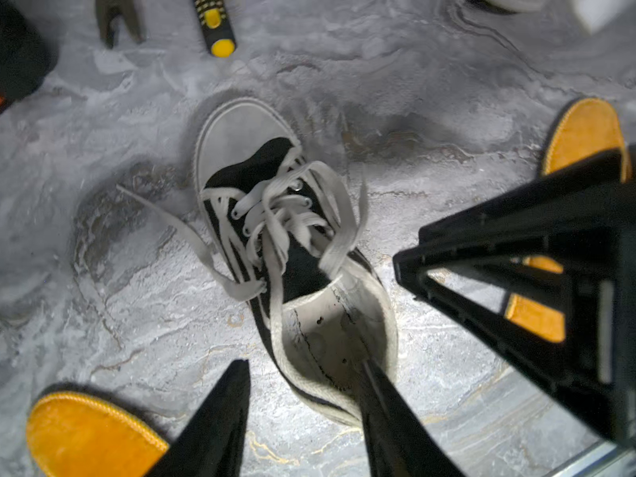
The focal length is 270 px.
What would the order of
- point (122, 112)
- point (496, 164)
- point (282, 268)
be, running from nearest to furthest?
point (282, 268) < point (122, 112) < point (496, 164)

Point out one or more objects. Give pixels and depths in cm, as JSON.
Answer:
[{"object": "shoe", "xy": [281, 231], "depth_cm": 14.3}]

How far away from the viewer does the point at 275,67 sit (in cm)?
22.5

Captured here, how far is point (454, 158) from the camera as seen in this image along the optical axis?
246mm

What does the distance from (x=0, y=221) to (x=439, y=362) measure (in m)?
0.39

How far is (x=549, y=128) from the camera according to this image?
0.26 m

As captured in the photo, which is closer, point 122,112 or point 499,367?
point 122,112

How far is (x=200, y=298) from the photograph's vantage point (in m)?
0.22

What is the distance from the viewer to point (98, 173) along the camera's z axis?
8.29 inches

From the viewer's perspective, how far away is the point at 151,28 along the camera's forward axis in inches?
8.36

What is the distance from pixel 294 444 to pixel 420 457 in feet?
0.71

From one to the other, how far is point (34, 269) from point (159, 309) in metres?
0.10

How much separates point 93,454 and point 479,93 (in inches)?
17.28

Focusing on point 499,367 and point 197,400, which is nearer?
point 197,400

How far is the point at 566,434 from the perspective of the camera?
0.26 metres

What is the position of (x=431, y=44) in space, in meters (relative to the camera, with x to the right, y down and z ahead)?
(0.103, -0.166, 0.241)

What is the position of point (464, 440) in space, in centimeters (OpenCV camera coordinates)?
(12.9, 16.8, 25.3)

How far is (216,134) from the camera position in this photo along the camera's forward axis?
0.21m
